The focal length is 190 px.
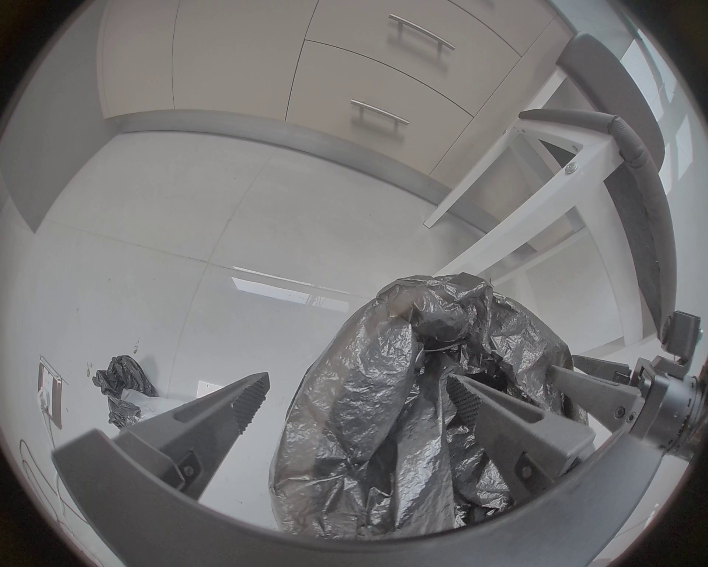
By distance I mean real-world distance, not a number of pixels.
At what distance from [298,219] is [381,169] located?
0.36 m

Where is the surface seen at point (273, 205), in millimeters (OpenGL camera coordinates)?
(-189, 183, -411)

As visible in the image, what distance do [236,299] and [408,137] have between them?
1.894 feet

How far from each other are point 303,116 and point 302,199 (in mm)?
239

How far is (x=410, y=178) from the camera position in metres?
0.60

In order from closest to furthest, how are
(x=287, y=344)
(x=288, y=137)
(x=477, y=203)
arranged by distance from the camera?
(x=287, y=344), (x=288, y=137), (x=477, y=203)

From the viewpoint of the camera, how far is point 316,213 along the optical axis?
44.7 cm

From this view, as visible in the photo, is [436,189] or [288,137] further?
[436,189]

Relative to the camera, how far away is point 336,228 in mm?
448

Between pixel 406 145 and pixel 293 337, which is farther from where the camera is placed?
pixel 406 145

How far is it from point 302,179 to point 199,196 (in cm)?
27.2

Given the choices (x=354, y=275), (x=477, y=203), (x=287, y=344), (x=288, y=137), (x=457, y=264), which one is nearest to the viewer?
(x=457, y=264)

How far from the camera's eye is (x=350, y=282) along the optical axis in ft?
1.30

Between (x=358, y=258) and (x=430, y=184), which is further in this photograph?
(x=430, y=184)

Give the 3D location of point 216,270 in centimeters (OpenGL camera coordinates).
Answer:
(-25.3, 2.4, -30.4)

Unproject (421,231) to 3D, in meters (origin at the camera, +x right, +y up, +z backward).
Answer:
(0.211, 0.162, -0.566)

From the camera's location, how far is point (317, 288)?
36.6 cm

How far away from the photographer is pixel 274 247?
0.37 m

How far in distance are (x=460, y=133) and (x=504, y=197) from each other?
0.29 m

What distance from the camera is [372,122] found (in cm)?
41.1

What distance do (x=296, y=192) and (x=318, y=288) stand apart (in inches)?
10.68

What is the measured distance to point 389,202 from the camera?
1.883 feet

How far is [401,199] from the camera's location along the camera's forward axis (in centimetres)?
60.7
